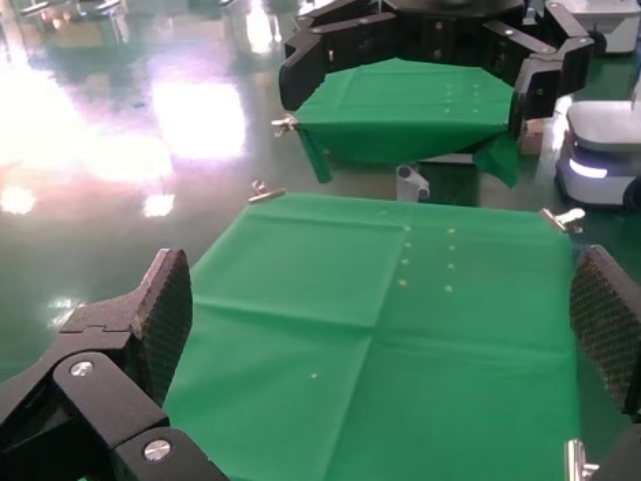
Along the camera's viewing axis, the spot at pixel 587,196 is 1.847 m out.
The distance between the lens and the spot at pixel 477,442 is 0.668 m.
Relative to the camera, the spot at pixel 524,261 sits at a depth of 0.948 m.
